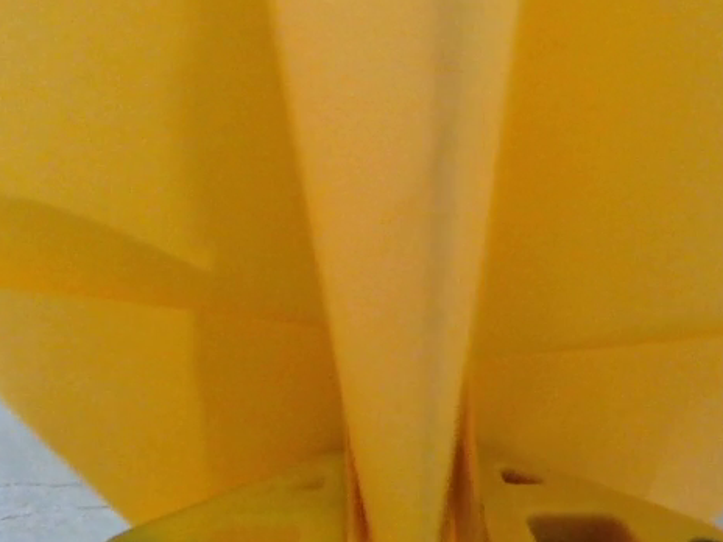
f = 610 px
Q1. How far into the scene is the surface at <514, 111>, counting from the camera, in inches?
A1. 2.8 in, roughly.

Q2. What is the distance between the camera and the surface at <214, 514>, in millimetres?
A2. 74 mm or so.

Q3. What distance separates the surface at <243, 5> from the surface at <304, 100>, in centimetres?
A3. That's roughly 1.2 cm.

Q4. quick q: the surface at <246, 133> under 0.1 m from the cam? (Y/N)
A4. Y

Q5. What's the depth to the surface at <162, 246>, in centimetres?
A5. It's 8.2 cm away.

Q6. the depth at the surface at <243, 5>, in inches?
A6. 2.7 in, roughly.

